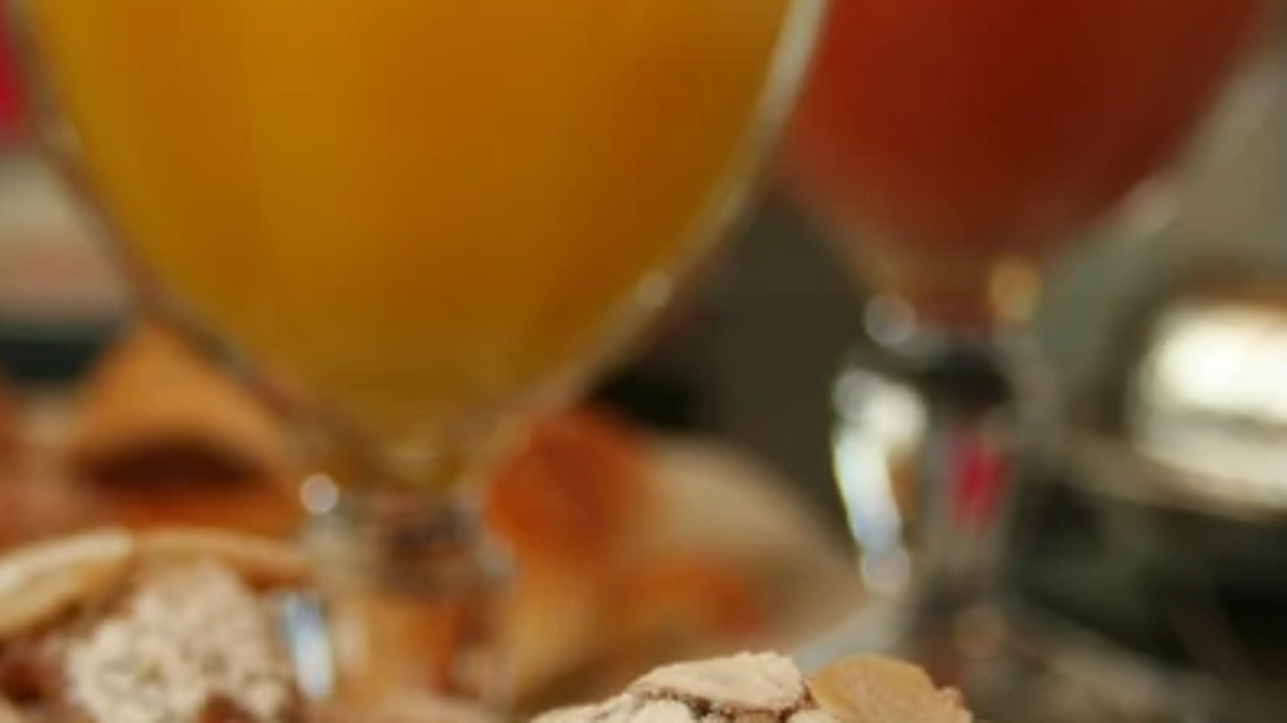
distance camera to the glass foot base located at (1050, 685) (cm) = 60.6
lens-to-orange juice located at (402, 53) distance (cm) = 48.2
